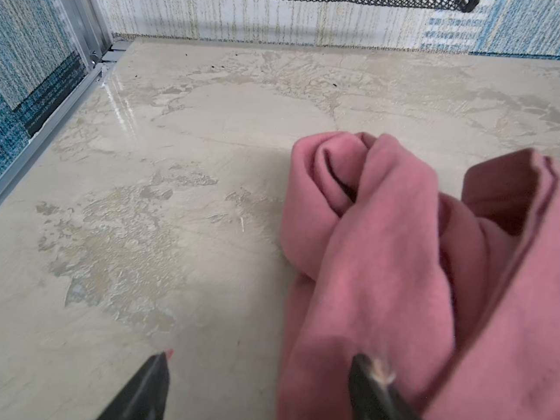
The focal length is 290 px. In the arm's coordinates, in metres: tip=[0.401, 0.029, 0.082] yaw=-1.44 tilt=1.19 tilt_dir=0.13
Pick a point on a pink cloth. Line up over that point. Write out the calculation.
Pink cloth: at (518, 300)
Where the gripper would land: (256, 410)
Gap right in the image ≈ 0.073 m
Gap up in the image ≈ 0.011 m
Image right, in the arm's axes = (cos(yaw), sin(yaw)) = (cos(-1.44), sin(-1.44)) = (0.130, -0.991)
Image up, in the arm's axes = (-sin(yaw), cos(yaw)) = (0.991, 0.130)
Move = gap right × image right + gap up × image up = 0.073 × (0.130, -0.991) + 0.011 × (0.991, 0.130) = (0.020, -0.071) m
New position = tip + move = (0.401, 0.029) + (0.020, -0.071) = (0.421, -0.042) m
Distance to move = √(0.020² + (-0.071)²) = 0.074 m
Lined up already (within 0.02 m)? 0.074 ≥ 0.02, so no
